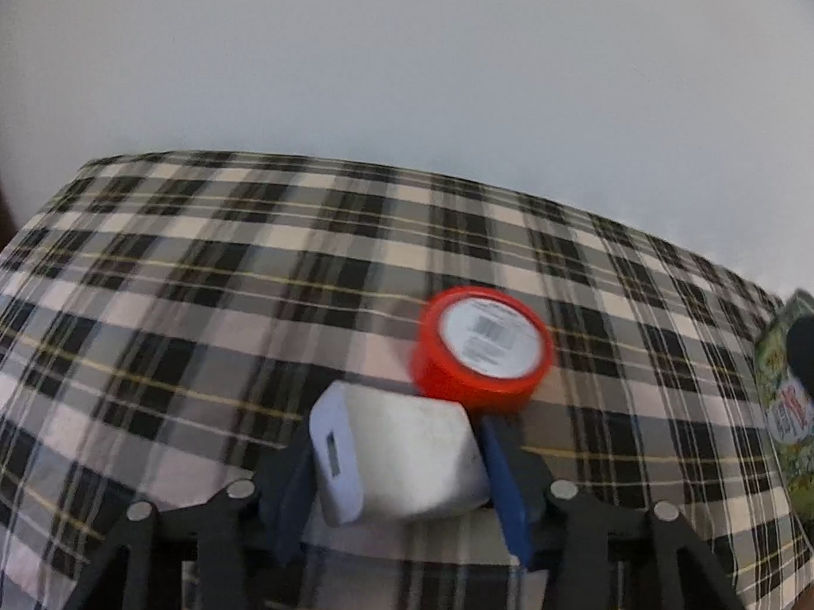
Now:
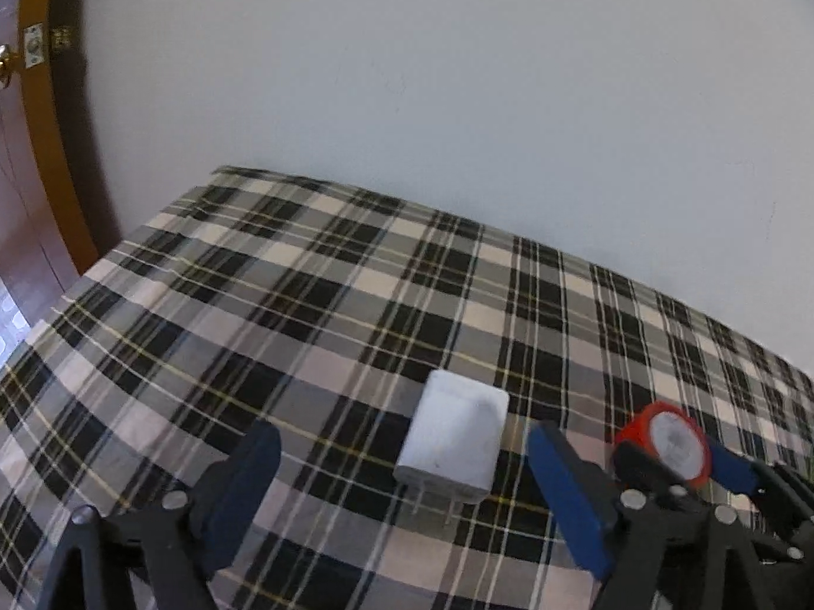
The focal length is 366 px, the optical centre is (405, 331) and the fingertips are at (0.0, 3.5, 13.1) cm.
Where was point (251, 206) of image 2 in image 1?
[156, 190]
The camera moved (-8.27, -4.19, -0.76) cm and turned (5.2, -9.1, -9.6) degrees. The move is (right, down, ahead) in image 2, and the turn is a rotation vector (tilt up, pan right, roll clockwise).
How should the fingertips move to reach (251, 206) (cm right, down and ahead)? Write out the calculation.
In image 1: (156, 190)
Lens distortion: too large to triangulate
Estimated depth ≈ 26.1 cm
Right of the camera ≈ -12.3 cm
Down from the camera ≈ -10.0 cm
Offset = (right, down, depth) - fingertips = (-12.3, -10.0, 26.1) - (0.0, 3.5, 13.1) = (-12.3, -13.5, 13.0) cm
Between the fingers? no
